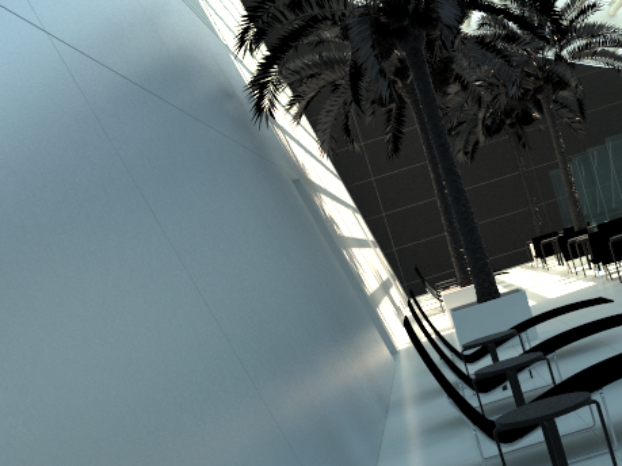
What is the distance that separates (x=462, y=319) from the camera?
49.6ft

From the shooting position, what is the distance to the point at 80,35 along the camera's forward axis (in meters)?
7.52

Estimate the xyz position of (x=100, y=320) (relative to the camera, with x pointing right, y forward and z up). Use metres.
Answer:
(-0.77, 4.44, -0.33)

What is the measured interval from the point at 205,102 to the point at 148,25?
4.01 feet

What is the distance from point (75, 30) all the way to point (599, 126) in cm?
3425

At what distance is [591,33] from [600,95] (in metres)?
10.5

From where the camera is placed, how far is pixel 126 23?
390 inches

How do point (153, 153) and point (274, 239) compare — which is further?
point (274, 239)

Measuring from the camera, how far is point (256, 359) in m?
6.96

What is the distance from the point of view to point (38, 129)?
5.22 meters

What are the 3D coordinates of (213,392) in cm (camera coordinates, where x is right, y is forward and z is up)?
(-45, 546, -73)

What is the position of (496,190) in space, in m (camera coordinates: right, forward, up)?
(6.26, 40.08, 1.42)

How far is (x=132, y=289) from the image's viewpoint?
5145 mm

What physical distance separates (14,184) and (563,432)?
16.5 ft

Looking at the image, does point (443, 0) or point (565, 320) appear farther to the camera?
point (565, 320)

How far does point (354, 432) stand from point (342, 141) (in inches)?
1250

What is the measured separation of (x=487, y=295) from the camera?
15.6 meters

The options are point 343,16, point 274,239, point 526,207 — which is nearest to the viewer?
point 274,239

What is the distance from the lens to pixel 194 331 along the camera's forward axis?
19.1 feet

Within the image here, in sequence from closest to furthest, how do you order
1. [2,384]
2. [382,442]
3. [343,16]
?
[2,384], [382,442], [343,16]

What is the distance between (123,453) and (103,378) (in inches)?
13.6

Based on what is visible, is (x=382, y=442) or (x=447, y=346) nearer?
(x=382, y=442)

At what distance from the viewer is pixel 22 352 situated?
11.5 feet
